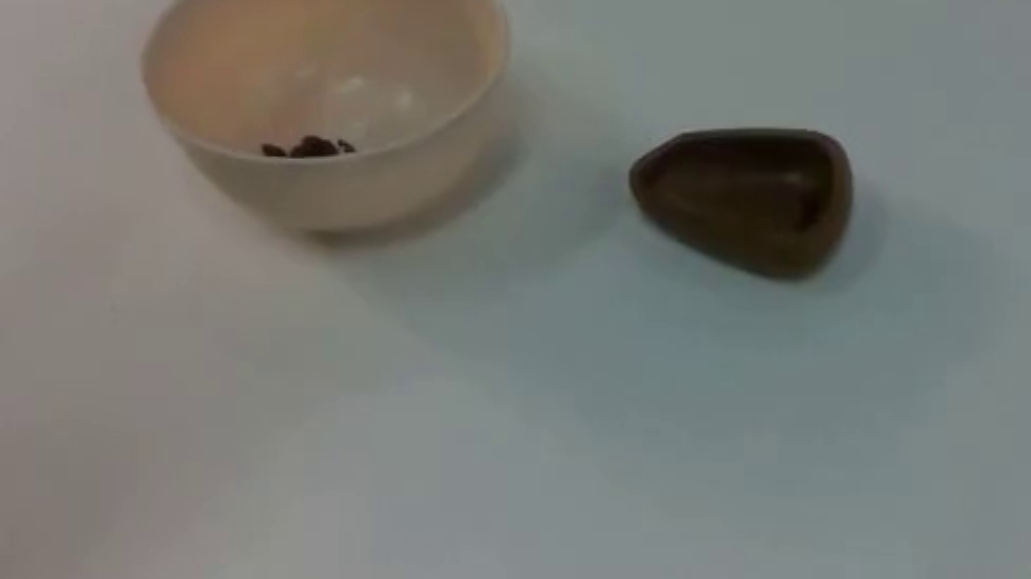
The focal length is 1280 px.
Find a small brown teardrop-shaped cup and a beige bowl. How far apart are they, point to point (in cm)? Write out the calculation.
Small brown teardrop-shaped cup: at (753, 197), depth ~ 55.6 cm
Beige bowl: at (368, 45), depth ~ 59.0 cm
Gap across the image ~ 18.8 cm
Depth gap = 59.0 - 55.6 = 3.4 cm
Straight-line distance = sqrt(gap across the image**2 + depth gap**2) = sqrt(18.8**2 + 3.4**2) = 19.1 cm
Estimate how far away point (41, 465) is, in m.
0.47
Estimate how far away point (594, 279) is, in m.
0.53
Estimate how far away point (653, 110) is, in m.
0.60
